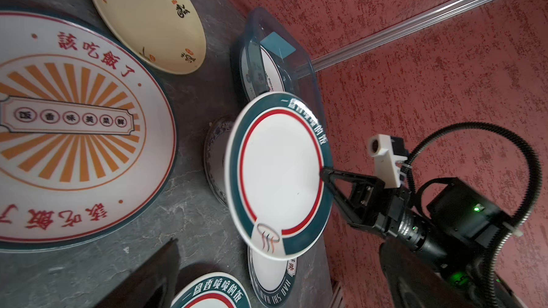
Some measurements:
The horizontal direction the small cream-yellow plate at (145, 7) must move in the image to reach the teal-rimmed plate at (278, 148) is right.
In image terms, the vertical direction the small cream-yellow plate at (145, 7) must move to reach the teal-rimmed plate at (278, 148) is down.
